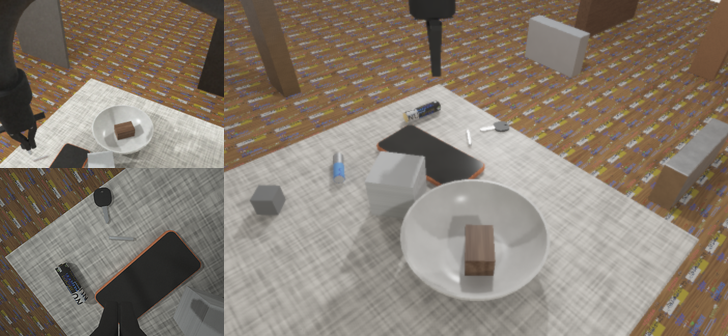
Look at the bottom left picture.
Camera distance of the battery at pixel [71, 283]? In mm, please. Its depth is about 208 mm.
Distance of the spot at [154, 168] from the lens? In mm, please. Maybe 198 mm.
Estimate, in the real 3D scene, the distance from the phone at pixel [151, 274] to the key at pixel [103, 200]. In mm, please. That's roughly 129 mm.
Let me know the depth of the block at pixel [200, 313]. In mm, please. About 176 mm.
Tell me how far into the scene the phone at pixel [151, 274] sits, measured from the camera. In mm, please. Roughly 212 mm.
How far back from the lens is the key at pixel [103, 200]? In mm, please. I'd say 203 mm.
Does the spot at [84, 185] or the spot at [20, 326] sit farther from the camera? Looks like the spot at [20, 326].
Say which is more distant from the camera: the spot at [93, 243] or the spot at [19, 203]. The spot at [19, 203] is the farther one.
